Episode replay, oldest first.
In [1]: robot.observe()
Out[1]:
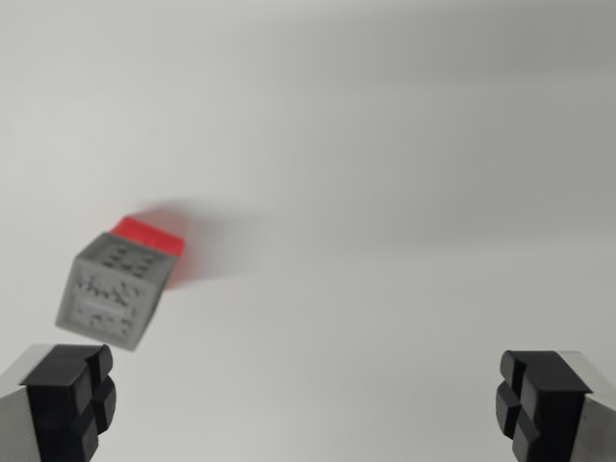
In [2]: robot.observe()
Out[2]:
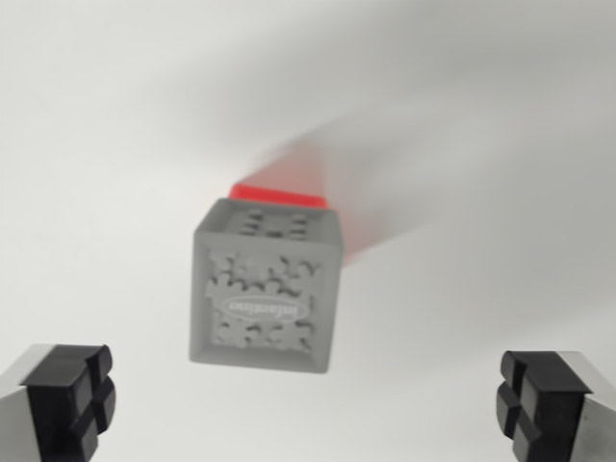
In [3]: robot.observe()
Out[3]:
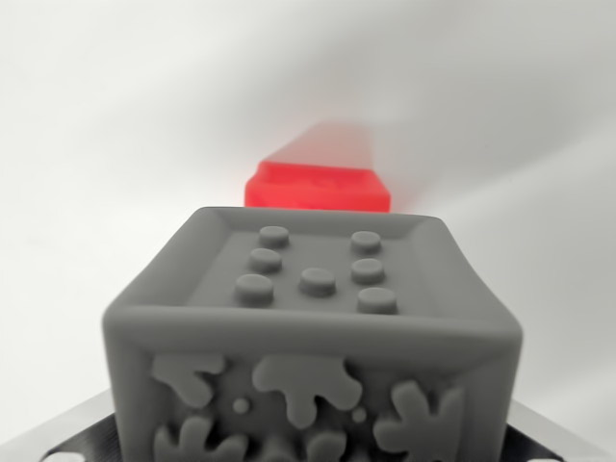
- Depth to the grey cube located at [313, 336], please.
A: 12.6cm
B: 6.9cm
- B: 6.9cm
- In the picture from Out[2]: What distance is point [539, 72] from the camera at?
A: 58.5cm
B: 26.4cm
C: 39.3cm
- B: 26.4cm
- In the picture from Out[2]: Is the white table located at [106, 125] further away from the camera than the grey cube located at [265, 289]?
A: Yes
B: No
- A: Yes
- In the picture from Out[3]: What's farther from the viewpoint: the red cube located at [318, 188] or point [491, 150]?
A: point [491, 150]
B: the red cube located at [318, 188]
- A: point [491, 150]
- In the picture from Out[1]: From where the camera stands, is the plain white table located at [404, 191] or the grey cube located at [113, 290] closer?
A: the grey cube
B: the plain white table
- A: the grey cube
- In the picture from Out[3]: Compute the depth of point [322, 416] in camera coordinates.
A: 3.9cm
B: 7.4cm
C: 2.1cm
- B: 7.4cm
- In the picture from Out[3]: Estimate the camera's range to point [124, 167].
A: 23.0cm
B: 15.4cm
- A: 23.0cm
